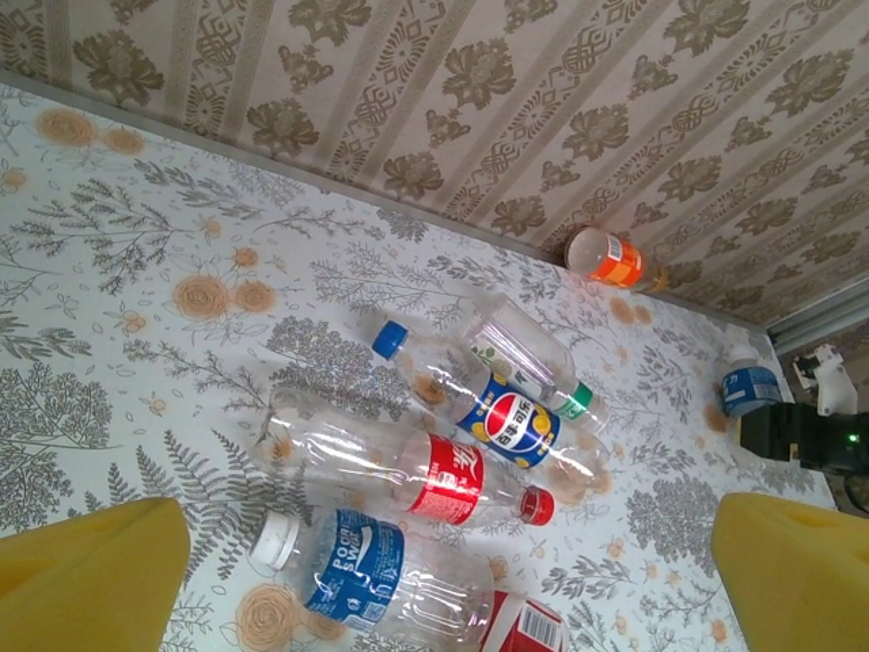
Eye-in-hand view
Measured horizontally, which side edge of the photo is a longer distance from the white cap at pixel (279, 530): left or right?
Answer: Right.
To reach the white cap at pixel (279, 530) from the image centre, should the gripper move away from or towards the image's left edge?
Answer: Towards.
